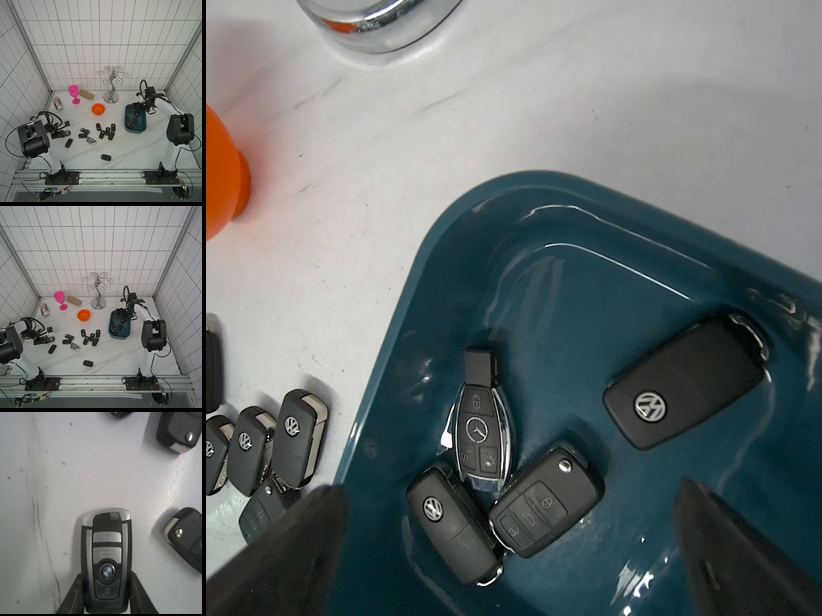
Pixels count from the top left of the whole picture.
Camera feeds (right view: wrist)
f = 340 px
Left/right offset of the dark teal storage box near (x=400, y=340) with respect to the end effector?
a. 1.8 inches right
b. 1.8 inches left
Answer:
b. 1.8 inches left
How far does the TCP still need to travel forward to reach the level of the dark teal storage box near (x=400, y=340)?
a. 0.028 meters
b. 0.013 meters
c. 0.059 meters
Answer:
c. 0.059 meters
